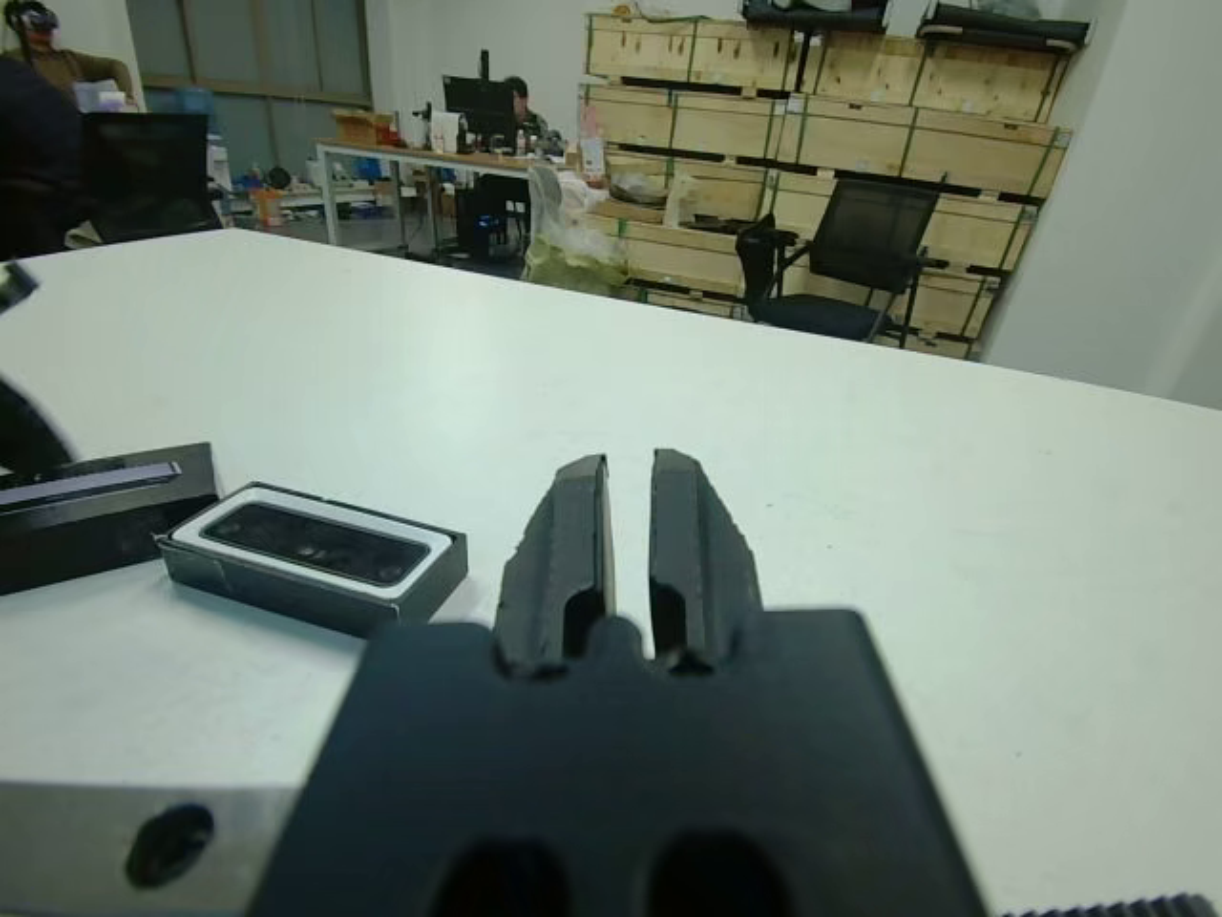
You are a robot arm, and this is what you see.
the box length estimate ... 4.2 in
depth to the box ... 8.3 in
